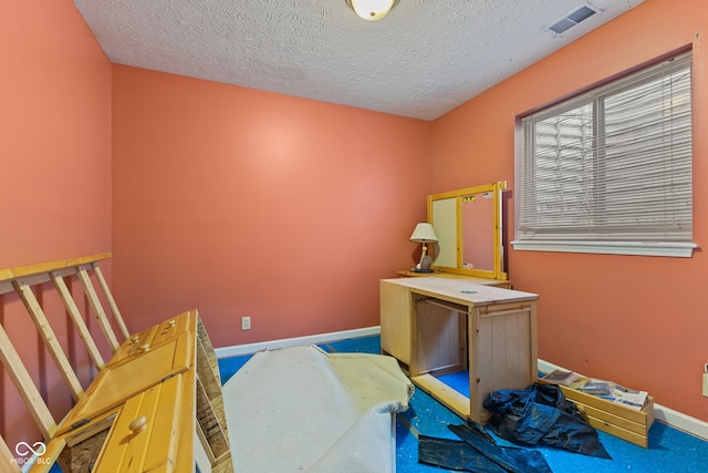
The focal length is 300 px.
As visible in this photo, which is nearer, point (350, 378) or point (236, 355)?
point (350, 378)

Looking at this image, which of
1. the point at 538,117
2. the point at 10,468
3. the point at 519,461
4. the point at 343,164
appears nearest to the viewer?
the point at 10,468

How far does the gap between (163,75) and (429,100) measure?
8.32ft

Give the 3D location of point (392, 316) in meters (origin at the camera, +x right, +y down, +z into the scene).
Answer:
(0.33, 0.69, 2.59)

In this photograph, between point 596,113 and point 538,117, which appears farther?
point 538,117

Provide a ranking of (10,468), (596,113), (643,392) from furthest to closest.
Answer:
(596,113)
(643,392)
(10,468)

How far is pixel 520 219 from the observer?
2686 mm

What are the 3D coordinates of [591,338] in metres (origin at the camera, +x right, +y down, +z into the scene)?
(1.71, 0.73, 2.17)

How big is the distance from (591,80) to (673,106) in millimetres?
532

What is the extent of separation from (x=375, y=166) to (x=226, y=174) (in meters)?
1.62

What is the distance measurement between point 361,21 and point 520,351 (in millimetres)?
2398

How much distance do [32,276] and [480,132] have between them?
3.47 m

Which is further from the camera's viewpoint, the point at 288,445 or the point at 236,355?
the point at 236,355

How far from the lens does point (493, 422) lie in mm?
1734

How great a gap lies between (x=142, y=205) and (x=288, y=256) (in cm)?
133

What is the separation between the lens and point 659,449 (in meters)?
1.55

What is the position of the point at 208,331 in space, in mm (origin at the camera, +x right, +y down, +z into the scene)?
(-1334, 872, 2758)

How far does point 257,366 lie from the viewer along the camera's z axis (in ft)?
7.50

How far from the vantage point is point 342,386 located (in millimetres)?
2053

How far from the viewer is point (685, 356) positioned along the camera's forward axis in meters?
1.72

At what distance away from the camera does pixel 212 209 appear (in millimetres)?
2799

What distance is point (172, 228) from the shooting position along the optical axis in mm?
2674

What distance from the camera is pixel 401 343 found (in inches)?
97.0
